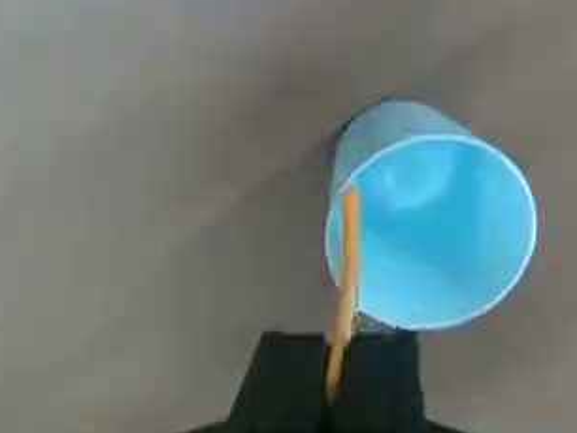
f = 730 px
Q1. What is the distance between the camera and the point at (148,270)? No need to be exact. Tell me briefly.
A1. Maybe 345 mm.

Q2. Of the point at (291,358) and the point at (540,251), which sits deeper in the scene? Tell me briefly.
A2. The point at (540,251), by depth.

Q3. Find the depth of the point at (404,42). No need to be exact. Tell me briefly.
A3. Depth: 307 mm.

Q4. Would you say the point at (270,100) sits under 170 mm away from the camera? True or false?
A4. false

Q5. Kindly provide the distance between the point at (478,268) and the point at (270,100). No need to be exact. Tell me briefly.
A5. Estimated: 112 mm.

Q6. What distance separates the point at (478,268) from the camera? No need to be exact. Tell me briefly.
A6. Around 289 mm.

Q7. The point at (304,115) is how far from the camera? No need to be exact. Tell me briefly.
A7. 318 mm, roughly.

